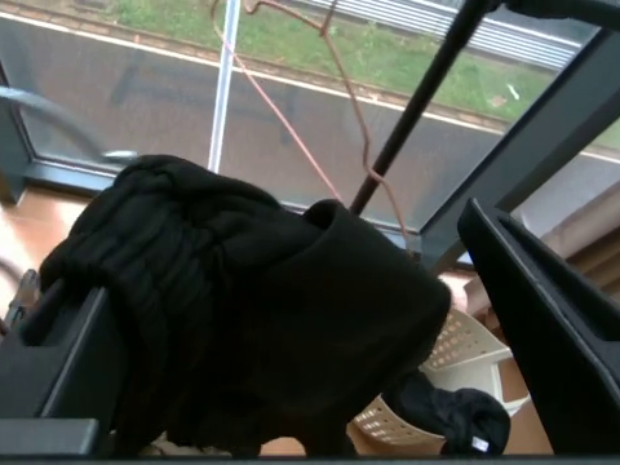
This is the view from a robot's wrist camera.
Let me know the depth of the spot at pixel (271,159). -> Approximately 1.37 meters.
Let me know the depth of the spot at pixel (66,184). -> Approximately 1.37 meters.
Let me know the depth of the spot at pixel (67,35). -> Approximately 1.02 meters.
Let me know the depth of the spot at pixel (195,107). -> Approximately 1.20 meters.
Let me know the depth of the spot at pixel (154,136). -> Approximately 1.30 meters.
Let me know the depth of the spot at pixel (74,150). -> Approximately 1.37 meters.
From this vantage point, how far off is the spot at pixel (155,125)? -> Approximately 1.26 meters.
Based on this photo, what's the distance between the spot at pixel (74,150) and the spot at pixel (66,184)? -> Approximately 0.12 meters.
